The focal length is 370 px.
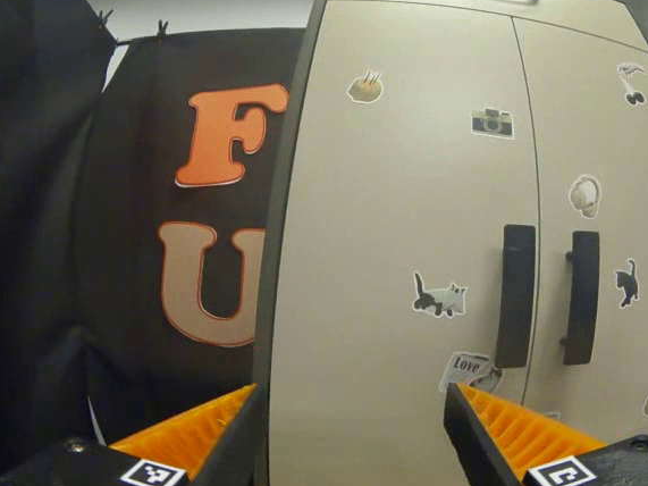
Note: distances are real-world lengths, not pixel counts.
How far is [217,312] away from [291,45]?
79.5 cm

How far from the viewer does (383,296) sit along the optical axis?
319 mm

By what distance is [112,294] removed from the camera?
0.717 meters

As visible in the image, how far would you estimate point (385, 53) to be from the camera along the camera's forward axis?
0.362m

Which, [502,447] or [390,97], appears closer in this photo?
[502,447]

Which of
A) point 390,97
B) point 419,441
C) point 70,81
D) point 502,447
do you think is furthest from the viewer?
point 70,81

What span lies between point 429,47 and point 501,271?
0.996 feet

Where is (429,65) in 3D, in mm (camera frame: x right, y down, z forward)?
(117, -228, 353)

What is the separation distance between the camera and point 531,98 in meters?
0.331

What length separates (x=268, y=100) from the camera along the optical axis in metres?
0.824

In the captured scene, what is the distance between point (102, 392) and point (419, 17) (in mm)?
1022

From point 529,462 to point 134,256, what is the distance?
2.771ft

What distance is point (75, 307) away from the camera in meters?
0.665

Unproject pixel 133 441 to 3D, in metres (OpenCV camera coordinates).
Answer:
(-0.063, 0.074, 0.089)

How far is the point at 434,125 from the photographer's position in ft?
1.113

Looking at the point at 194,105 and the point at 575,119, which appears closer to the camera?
the point at 575,119

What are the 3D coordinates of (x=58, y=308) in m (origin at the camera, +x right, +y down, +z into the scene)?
(-0.570, 0.170, 0.611)

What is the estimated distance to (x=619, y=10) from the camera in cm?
32.4

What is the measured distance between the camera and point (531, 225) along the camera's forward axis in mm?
311

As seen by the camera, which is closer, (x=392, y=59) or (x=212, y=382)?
(x=392, y=59)

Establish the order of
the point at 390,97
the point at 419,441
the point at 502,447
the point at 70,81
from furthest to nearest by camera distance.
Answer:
the point at 70,81, the point at 390,97, the point at 419,441, the point at 502,447

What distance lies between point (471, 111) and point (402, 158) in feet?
0.333

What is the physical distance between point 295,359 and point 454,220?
207 millimetres
